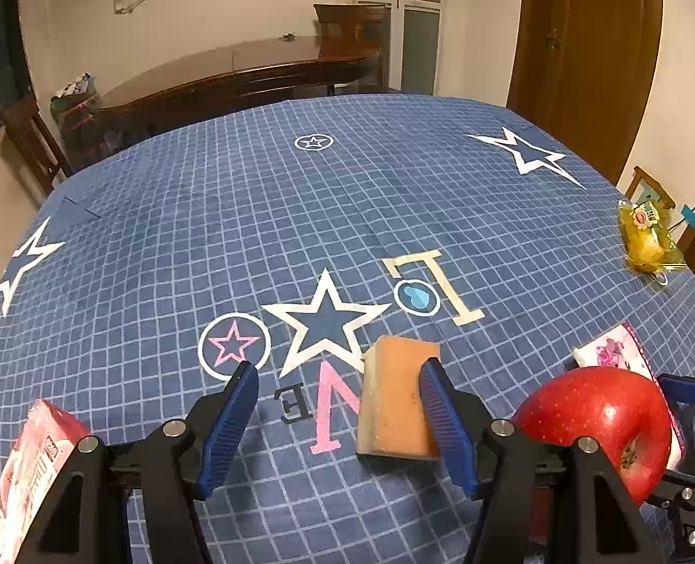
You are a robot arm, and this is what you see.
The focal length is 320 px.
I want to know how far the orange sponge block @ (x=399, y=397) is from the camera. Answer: 0.114 m
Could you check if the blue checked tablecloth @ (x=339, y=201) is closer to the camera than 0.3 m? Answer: yes
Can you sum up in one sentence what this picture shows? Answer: Your gripper is over a table with a patterned cloth, with an apple, a small block and some packets on it, and a room with another table behind.
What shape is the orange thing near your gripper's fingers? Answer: A rectangular block
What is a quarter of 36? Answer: It's nine
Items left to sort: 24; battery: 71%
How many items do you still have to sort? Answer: I have 24 items left to sort.
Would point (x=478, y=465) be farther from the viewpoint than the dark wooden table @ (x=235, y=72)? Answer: no
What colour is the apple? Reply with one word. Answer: Red
